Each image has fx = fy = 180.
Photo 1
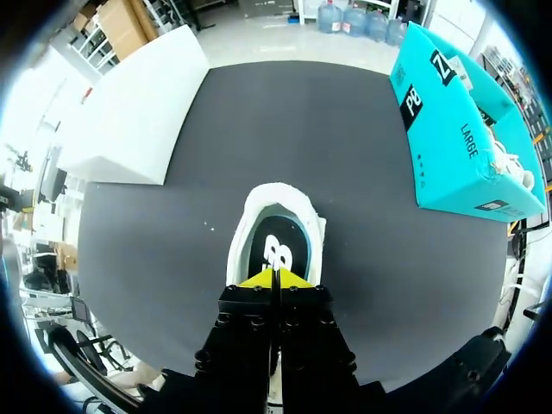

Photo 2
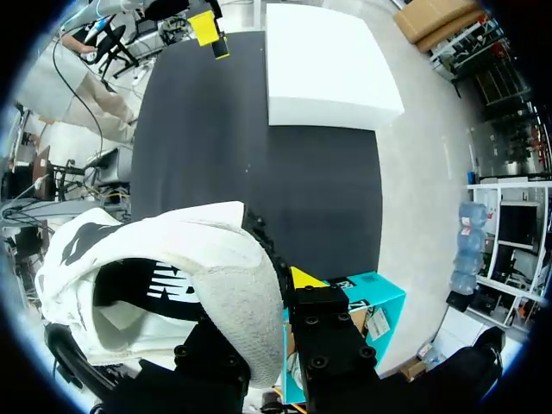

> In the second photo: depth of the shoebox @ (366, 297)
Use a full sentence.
In camera coordinates, the shoebox @ (366, 297) has a depth of 32 centimetres.
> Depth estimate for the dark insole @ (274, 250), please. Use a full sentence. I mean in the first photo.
The camera sees the dark insole @ (274, 250) at a depth of 15 centimetres.
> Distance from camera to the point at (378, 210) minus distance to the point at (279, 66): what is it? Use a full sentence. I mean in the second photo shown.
From the camera, the point at (378, 210) is more distant than the point at (279, 66) by 17 centimetres.
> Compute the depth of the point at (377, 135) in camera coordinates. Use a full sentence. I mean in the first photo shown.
The camera is separated from the point at (377, 135) by 24 centimetres.
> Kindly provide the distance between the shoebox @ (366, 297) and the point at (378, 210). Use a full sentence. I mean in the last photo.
The segment joining the shoebox @ (366, 297) and the point at (378, 210) has a length of 24 centimetres.
